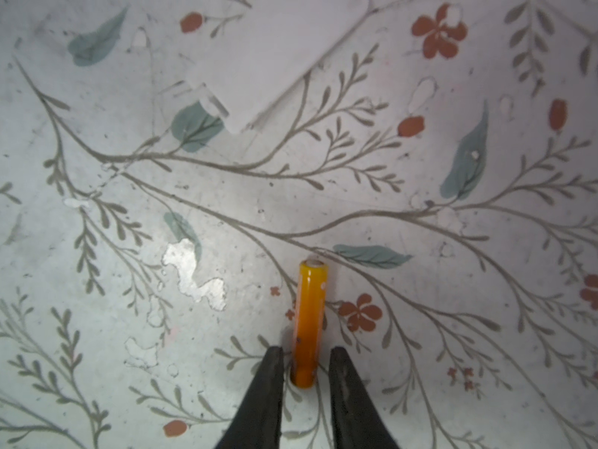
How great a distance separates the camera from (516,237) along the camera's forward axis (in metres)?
0.089

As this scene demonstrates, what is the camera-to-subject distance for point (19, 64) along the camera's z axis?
93 mm

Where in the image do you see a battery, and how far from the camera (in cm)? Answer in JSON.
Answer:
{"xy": [310, 318], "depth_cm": 9.2}

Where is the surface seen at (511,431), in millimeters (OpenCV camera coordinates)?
(86, 78, 101)

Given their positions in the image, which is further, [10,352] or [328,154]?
[10,352]

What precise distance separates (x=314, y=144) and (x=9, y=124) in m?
0.114

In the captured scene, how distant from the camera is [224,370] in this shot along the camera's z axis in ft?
0.346

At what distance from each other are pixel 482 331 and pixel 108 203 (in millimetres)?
150

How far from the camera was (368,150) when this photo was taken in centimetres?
8.8

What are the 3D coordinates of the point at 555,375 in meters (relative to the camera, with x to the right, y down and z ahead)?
(0.100, 0.055, 0.096)

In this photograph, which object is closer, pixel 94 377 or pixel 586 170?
pixel 586 170

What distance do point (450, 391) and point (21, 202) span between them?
182 millimetres

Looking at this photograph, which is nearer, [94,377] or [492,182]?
[492,182]

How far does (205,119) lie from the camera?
9.1 cm

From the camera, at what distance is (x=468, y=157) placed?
0.086 m

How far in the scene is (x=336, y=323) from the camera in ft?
0.325

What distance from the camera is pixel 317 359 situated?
3.85 inches

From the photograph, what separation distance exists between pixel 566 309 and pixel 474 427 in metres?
0.056
